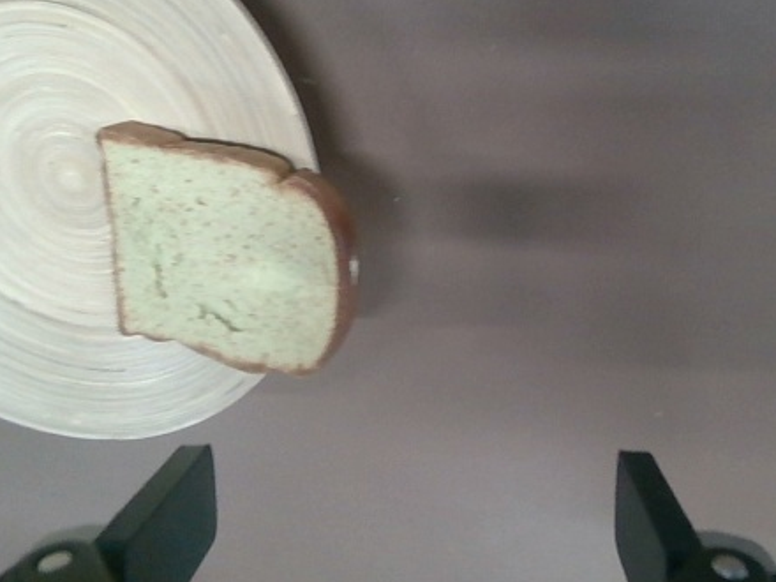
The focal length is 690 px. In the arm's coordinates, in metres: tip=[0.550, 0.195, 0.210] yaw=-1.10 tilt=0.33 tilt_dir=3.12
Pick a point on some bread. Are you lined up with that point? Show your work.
Bread: pixel (233, 242)
Spot straight below the gripper: (505, 175)
Gap right in the image: about -0.135 m
Gap up in the image: about -0.027 m
Image right, in the arm's axes = (cos(yaw), sin(yaw)) = (cos(-1.10), sin(-1.10)) = (0.454, -0.891)
Image up, in the arm's axes = (-sin(yaw), cos(yaw)) = (0.891, 0.454)
Move = gap right * image right + gap up * image up = -0.135 * (0.454, -0.891) + (-0.027) * (0.891, 0.454) = (-0.085, 0.108) m
New position = tip + move = (0.550, 0.195) + (-0.085, 0.108) = (0.465, 0.303) m
Distance to move = sqrt((-0.085)^2 + 0.108^2) = 0.137 m
Lined up (within 0.02 m)? 0.137 >= 0.02, so no
